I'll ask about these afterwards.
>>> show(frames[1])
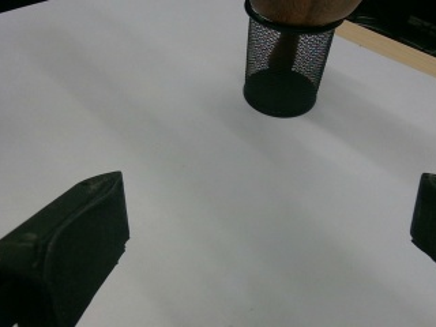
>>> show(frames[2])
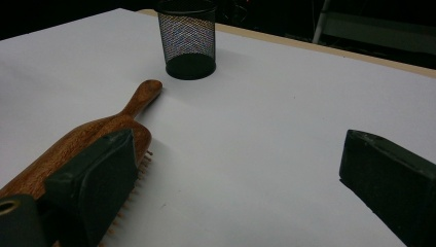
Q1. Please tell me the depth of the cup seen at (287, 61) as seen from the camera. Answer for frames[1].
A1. The range from the camera to the cup seen at (287, 61) is 0.262 m.

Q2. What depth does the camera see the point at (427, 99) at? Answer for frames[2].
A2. From where the picture was taken, the point at (427, 99) is about 0.303 m away.

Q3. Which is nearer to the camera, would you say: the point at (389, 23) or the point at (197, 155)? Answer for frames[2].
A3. Depth-wise, of the point at (389, 23) and the point at (197, 155), the nearer is the point at (197, 155).

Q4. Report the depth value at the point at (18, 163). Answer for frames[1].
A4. Relative to the camera, the point at (18, 163) sits at a depth of 0.276 m.

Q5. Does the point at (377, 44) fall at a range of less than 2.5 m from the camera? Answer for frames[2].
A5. Yes

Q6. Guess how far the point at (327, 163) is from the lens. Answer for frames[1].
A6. The distance between the lens and the point at (327, 163) is 0.268 m.

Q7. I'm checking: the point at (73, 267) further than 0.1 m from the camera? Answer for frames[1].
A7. No

